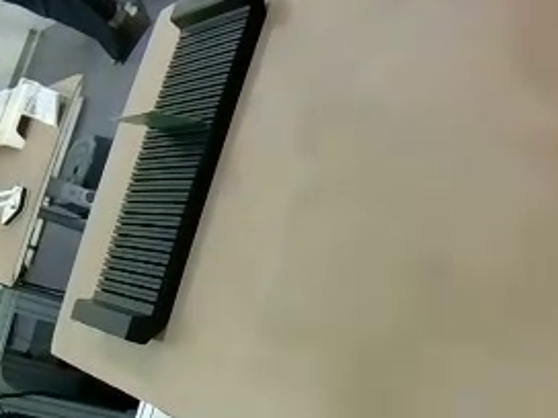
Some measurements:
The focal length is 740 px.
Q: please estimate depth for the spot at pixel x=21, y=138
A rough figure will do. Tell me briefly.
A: Along the camera's viewing axis, the spot at pixel x=21, y=138 is 211cm out.
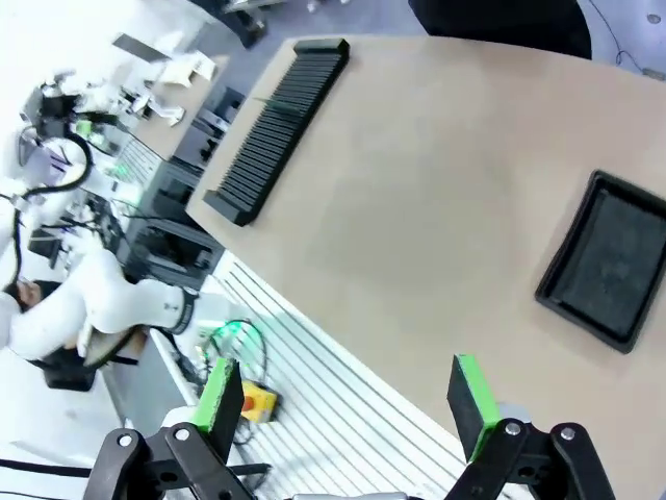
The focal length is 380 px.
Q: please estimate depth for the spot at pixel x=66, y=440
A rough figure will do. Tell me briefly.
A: Along the camera's viewing axis, the spot at pixel x=66, y=440 is 217cm out.
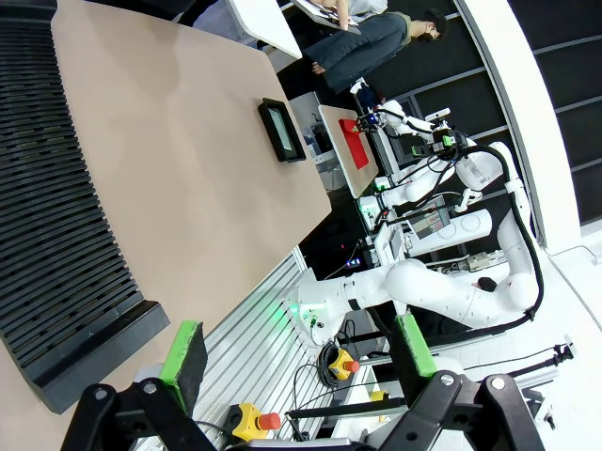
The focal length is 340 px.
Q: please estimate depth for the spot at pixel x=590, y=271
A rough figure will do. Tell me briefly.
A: Along the camera's viewing axis, the spot at pixel x=590, y=271 is 300cm out.
